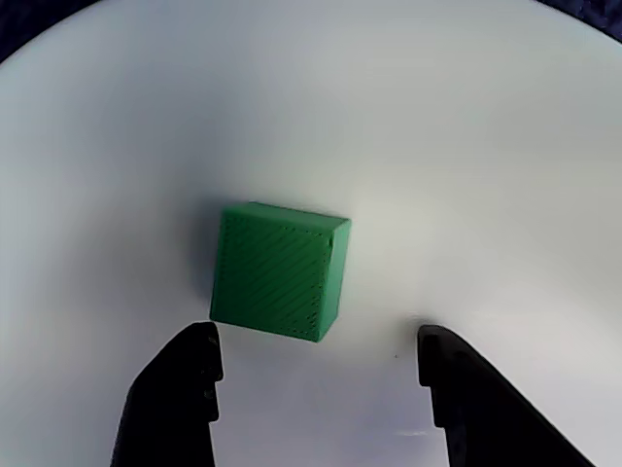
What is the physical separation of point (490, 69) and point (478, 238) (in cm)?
3.8

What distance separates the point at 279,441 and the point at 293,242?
2.16 inches

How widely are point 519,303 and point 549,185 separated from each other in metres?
0.027

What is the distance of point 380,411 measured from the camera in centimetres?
11.9

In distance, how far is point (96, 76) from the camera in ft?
0.409

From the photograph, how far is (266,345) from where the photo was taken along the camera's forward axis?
12.2 cm

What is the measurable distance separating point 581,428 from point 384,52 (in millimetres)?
103

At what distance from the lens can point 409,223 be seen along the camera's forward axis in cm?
11.6

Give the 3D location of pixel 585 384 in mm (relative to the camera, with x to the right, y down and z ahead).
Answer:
(57, 38, 113)

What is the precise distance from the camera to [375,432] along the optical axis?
0.392ft

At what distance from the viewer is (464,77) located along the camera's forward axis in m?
0.113

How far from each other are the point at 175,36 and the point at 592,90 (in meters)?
0.103

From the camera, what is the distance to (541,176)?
4.41 inches

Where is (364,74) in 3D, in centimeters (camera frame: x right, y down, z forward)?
(0.3, -3.5, 11.5)

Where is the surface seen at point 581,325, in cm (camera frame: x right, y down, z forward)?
(5.4, 2.2, 11.3)

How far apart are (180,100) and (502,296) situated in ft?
0.291

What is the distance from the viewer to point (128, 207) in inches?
4.92

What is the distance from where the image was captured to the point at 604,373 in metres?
0.112
